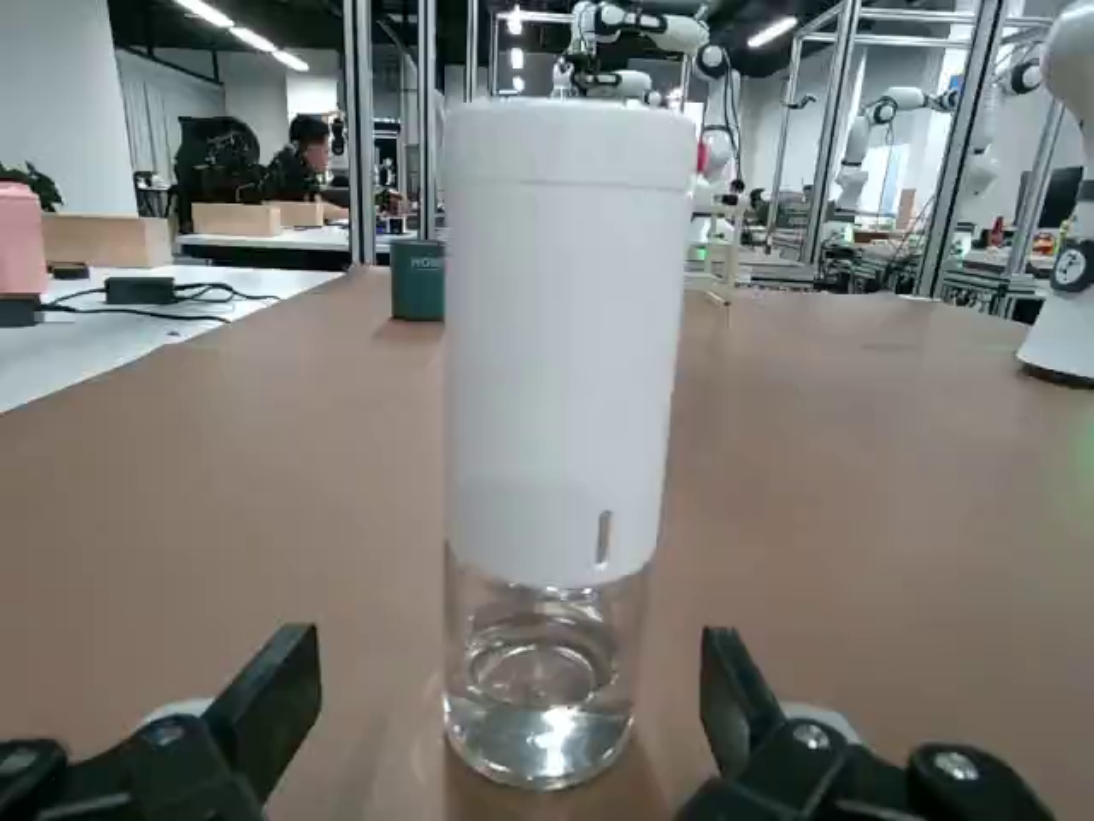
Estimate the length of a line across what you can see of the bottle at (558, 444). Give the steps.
True size ~ 5.6 cm
Endpoints: (447, 436), (665, 453)
Size in the image = sqrt((665 - 447)**2 + (453 - 436)**2) = 219 px
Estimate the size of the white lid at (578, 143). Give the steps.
True size ~ 5.5 cm
Endpoints: (449, 138), (696, 149)
Size in the image = sqrt((696 - 449)**2 + (149 - 138)**2) = 247 px
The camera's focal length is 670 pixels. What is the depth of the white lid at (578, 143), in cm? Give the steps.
Distance from the camera = focal length * true size / size in the image = 670 * 5.5 / 247 = 14.9 cm
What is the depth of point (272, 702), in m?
0.12
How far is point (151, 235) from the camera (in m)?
1.30
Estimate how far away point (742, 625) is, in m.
0.27
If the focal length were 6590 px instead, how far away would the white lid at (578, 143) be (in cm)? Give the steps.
Distance from the camera = focal length * true size / size in the image = 6590 * 5.5 / 247 = 146.7 cm
